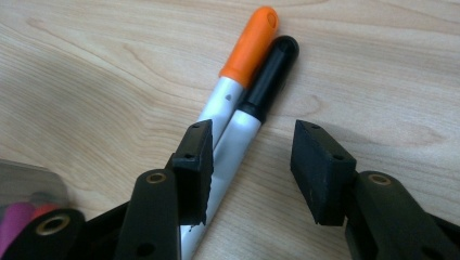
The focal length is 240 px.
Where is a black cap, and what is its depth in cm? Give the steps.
Position in the image: (270, 78)
Edges: (258, 70), (283, 83)
Apparent span = sqrt((283 - 258)^2 + (83 - 70)^2) = 28 px
True span: about 1.4 cm
Depth = focal length * true span / apparent span = 240 * 1.4 / 28 = 12.0 cm
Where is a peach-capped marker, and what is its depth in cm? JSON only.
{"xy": [242, 65], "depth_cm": 12.0}
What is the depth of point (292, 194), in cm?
11.2
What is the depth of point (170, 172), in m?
0.071
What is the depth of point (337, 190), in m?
0.071
